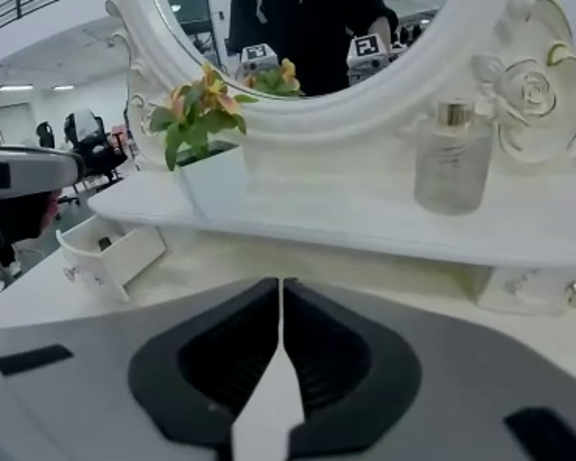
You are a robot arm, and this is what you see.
the spot at pixel [161, 220] z distance from camera = 10.6 inches
the open drawer range from camera = 10.3 inches
depth of the spot at pixel [214, 92] = 7.4 inches
